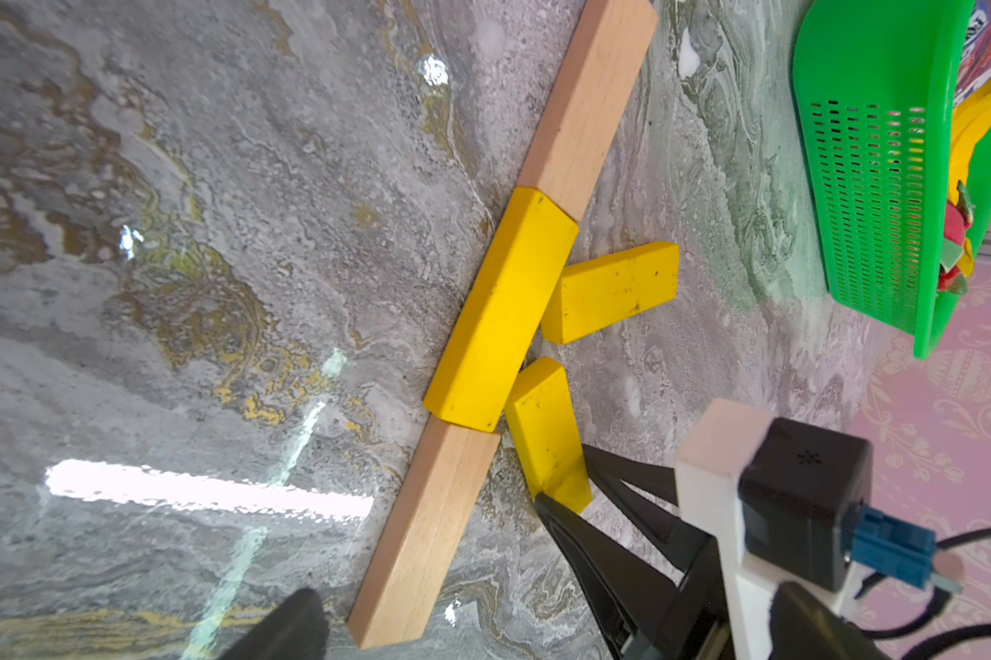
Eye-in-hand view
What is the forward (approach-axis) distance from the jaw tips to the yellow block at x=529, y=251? The forward offset of the yellow block at x=529, y=251 from the gripper's fingertips along the gripper's pointing direction is 4.6 in.
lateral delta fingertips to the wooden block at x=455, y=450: Centering the tool tip on the wooden block at x=455, y=450 calls for a sideways translation of 1.5 in left.
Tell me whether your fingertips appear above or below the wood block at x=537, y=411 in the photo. The fingertips appear below the wood block at x=537, y=411 in the photo.
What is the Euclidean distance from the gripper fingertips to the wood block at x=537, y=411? The distance from the fingertips to the wood block at x=537, y=411 is 4.7 in.
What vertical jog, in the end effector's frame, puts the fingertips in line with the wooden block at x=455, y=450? The up/down offset of the wooden block at x=455, y=450 from the tool axis, in the end effector's frame, is 1.2 in down.
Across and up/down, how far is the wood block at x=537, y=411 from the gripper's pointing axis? In the tool frame, pointing the fingers straight at the wood block at x=537, y=411 calls for a shift of 0.2 in left and 1.3 in down.
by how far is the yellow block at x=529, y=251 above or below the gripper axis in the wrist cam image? To line the gripper up with the yellow block at x=529, y=251 in its own frame, it must move 1.4 in up.
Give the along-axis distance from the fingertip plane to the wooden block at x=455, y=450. For the fingertips to be even with the wooden block at x=455, y=450, the arm must advance 3.3 in.
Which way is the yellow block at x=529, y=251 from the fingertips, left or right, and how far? The left/right gap between the gripper fingers and the yellow block at x=529, y=251 measures 0.3 in left.
